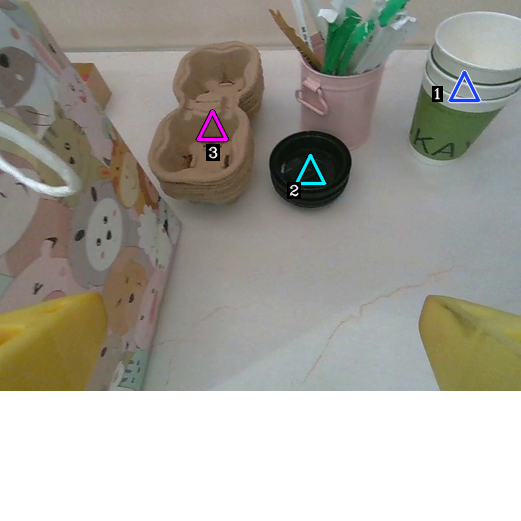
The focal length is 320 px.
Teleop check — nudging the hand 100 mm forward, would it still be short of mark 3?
yep
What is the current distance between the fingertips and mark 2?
The fingertips are 288 mm from mark 2.
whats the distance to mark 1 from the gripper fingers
291 mm from the fingertips.
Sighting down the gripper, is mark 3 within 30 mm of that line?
nope
